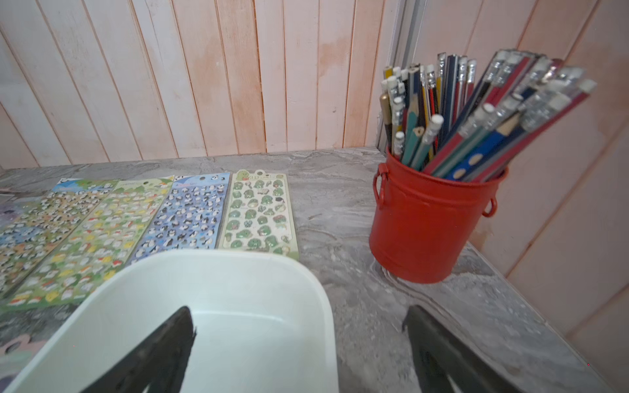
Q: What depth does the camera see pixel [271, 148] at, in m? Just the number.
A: 0.517
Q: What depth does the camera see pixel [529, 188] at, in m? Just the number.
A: 0.253
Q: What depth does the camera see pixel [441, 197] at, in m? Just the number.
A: 0.175
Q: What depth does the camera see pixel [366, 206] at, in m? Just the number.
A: 0.336
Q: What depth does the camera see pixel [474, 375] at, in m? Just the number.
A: 0.060
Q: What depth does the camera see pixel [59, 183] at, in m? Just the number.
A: 0.386
